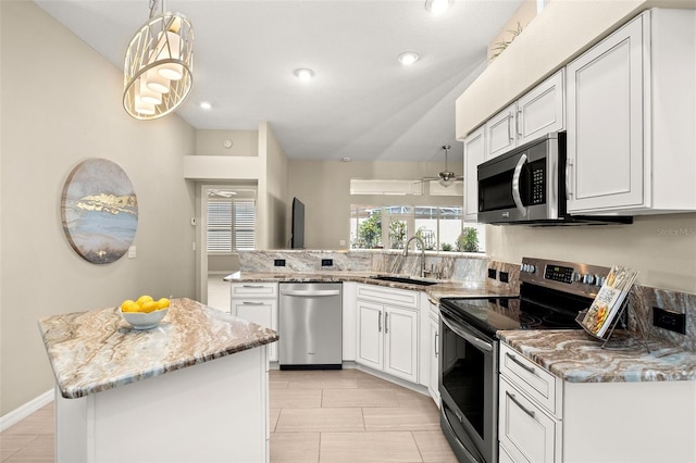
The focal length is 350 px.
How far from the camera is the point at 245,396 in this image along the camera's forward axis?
1.43 metres

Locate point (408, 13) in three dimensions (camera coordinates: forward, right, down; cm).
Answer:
(247, 43, -154)

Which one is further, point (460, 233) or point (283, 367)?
point (460, 233)

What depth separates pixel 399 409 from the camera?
263cm

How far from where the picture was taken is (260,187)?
4.77m

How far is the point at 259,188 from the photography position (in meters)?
4.77

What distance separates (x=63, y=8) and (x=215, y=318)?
2.56 meters

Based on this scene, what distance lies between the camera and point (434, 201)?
7.69 meters

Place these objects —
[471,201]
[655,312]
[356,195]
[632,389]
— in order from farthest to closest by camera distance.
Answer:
1. [356,195]
2. [471,201]
3. [655,312]
4. [632,389]

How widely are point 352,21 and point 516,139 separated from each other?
4.87 ft

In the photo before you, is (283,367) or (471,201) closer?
(471,201)

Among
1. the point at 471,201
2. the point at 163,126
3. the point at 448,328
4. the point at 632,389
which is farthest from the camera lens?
the point at 163,126

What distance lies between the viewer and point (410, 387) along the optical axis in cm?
296

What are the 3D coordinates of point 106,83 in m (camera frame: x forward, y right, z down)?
(3.22, -2.22, -1.36)

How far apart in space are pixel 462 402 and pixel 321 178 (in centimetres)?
603

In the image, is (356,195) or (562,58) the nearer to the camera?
(562,58)

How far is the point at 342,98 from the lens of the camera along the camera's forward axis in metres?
4.04

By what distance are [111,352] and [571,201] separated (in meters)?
1.97

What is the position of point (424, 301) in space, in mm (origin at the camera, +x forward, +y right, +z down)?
(2770, 607, 555)

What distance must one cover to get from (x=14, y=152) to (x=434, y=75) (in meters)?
3.41

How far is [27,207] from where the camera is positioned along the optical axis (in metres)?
2.42

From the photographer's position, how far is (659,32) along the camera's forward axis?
119cm

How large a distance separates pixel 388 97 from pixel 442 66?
2.82ft
